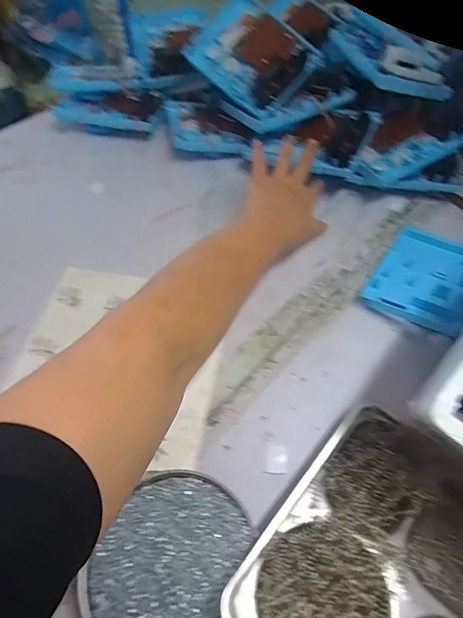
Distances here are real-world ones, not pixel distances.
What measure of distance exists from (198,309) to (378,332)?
26.2 cm

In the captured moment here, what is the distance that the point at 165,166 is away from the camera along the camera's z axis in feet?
2.014

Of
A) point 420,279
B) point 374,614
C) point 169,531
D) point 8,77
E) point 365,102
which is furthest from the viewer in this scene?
point 8,77

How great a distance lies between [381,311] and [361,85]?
36.6 centimetres

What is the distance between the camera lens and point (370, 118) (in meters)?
0.574

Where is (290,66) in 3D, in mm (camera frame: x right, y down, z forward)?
(85, -348, 579)

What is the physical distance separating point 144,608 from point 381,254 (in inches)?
18.09

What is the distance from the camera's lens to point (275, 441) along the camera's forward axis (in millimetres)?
383

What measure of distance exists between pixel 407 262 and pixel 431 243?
0.189 ft

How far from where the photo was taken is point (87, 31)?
5.634ft

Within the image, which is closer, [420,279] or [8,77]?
[420,279]

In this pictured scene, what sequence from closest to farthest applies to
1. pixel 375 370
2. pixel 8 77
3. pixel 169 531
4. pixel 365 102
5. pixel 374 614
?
pixel 374 614, pixel 169 531, pixel 375 370, pixel 365 102, pixel 8 77

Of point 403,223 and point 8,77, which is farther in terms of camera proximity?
point 8,77

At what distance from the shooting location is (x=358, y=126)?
1.840ft

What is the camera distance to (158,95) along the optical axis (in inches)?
27.82

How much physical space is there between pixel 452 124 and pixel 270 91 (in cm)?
26.4

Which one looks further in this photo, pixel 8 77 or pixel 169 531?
pixel 8 77

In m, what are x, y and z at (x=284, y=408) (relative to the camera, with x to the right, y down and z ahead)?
(0.056, 0.104, 0.406)

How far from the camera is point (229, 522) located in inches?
12.91

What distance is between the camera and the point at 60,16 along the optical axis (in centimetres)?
160.0

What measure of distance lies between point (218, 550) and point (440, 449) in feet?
0.700

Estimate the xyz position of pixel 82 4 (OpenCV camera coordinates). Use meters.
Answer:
(-0.596, -1.214, 1.639)

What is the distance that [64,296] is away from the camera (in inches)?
19.02
